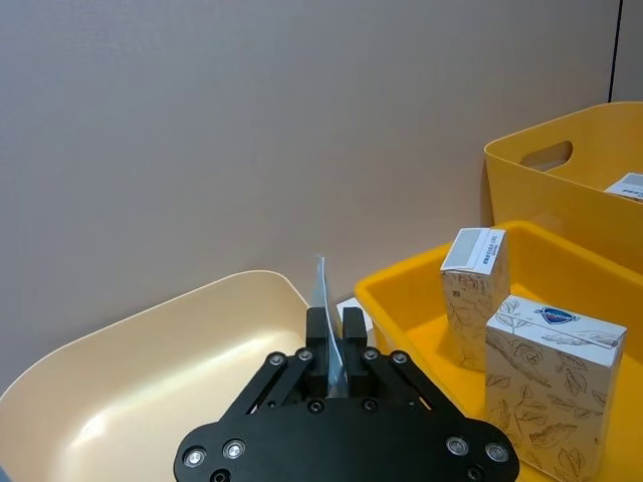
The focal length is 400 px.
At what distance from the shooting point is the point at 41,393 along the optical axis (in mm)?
333

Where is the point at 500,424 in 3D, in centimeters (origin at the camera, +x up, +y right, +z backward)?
(-11.4, 11.4, -24.7)

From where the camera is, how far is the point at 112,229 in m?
0.332

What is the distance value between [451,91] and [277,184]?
7.78 inches

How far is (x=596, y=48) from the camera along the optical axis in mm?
433

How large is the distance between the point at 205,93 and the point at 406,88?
186 mm

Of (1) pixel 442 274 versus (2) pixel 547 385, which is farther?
(1) pixel 442 274

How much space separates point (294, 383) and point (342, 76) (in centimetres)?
28.6

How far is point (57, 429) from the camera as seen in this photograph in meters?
0.340

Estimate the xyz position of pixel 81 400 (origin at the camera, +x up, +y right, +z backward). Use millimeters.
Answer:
(-143, -217, -356)

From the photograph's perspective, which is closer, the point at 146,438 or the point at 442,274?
the point at 442,274

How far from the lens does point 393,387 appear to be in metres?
0.145

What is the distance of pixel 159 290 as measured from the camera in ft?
1.208

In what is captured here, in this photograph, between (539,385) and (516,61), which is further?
(516,61)

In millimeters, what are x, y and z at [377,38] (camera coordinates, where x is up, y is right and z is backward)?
(180, 50, -347)

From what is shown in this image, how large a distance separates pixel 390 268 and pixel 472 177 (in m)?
0.174

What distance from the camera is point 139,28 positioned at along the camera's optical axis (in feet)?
0.930

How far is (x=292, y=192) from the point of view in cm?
37.6

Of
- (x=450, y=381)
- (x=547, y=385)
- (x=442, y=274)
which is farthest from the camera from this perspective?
(x=450, y=381)

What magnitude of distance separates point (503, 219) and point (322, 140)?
22.0 centimetres

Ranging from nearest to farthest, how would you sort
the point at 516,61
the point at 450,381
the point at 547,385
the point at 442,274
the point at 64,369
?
the point at 547,385 → the point at 442,274 → the point at 450,381 → the point at 64,369 → the point at 516,61

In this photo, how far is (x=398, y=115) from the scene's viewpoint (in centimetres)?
38.3

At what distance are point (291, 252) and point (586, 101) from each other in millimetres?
388
